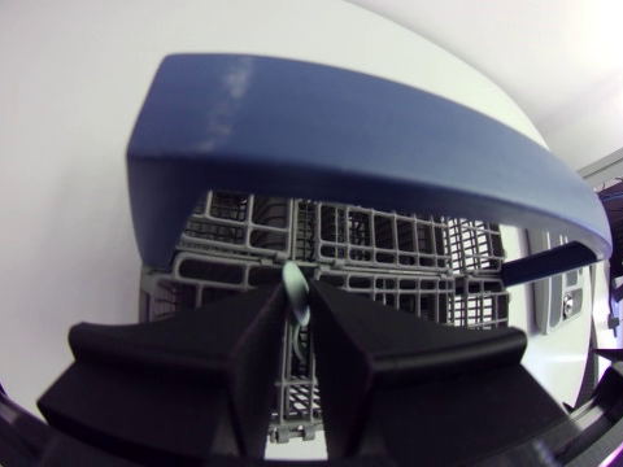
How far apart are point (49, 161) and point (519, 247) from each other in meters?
0.637

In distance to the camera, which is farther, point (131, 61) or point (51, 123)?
point (131, 61)

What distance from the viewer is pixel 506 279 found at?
0.168 meters

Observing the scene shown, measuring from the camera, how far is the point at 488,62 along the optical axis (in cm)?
53.8

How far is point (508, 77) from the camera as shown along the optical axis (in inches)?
22.49

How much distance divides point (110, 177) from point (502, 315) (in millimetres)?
320

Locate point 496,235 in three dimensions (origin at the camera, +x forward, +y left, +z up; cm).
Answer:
(18.2, -13.3, -0.4)

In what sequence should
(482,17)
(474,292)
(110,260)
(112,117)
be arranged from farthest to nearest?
(482,17), (112,117), (110,260), (474,292)

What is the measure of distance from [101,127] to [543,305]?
0.647 metres

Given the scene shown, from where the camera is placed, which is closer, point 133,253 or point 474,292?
point 474,292

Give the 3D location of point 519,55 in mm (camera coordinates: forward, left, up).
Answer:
(488, -525, 423)

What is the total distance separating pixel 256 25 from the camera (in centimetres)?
30.4

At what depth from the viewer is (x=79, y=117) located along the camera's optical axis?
195 mm

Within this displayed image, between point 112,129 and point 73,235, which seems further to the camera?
point 112,129

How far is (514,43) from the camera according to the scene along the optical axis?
0.459 metres

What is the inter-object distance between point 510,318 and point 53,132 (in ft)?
2.001

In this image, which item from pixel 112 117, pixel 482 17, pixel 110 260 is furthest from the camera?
pixel 482 17

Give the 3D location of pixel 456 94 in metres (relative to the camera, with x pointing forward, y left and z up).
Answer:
(0.450, -0.271, 0.250)

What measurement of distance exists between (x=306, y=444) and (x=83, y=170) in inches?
11.98

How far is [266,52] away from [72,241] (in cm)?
29.0

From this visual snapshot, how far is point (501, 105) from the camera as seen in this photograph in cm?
54.5

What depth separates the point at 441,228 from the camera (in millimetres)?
168

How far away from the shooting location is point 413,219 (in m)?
0.161
